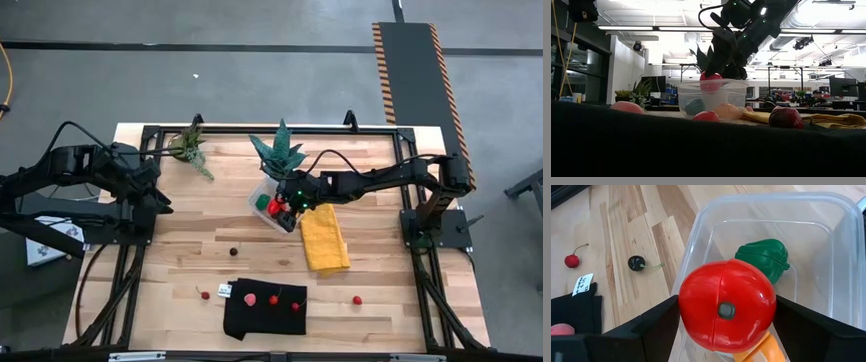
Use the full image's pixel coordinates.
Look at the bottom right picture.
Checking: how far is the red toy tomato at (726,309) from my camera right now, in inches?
Approx. 3.2 in
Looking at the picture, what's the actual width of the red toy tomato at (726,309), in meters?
Approx. 0.054 m
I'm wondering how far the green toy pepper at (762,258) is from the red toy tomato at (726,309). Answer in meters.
Approx. 0.094 m
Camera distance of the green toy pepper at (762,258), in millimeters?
Approx. 157 mm
